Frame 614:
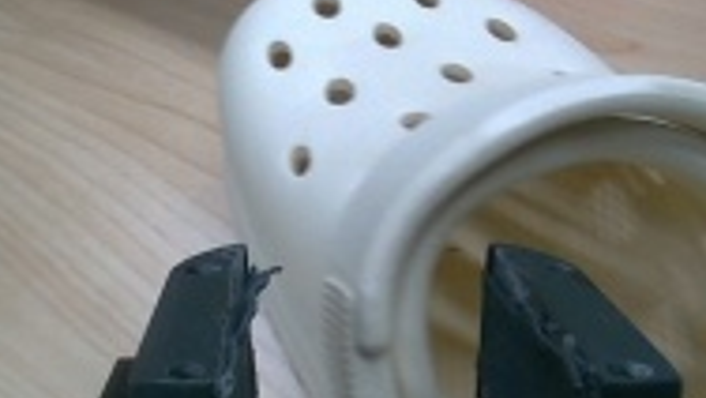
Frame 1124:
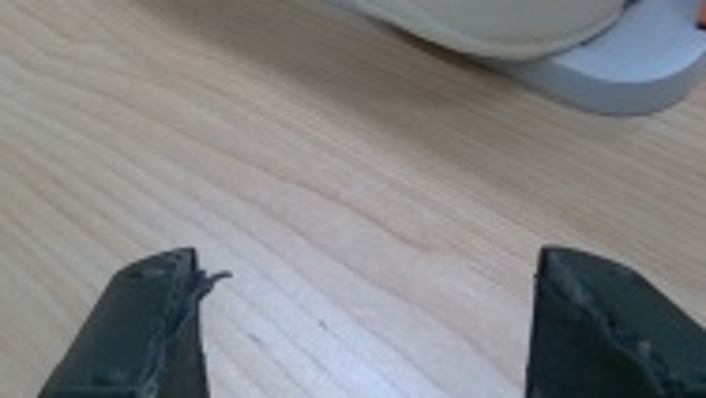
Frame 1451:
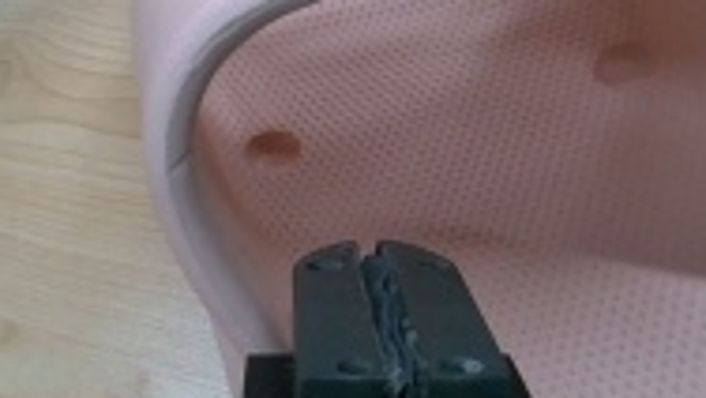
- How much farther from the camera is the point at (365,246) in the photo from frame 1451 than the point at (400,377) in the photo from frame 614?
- 2.5 inches
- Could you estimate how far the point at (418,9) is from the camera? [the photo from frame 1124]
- 8.8 inches
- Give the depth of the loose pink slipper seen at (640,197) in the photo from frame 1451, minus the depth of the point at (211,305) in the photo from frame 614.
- 2.9 inches
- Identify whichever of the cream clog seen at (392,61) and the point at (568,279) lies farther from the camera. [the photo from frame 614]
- the cream clog seen at (392,61)
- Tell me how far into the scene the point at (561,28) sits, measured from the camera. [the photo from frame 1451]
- 7.2 inches
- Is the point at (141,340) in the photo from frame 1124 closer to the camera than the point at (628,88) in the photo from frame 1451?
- yes
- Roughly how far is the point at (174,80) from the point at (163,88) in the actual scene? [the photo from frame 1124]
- 0.2 inches
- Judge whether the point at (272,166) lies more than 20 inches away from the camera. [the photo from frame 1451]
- no
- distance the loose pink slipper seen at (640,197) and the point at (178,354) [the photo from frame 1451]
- 3.7 inches
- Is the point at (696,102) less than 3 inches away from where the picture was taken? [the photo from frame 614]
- no
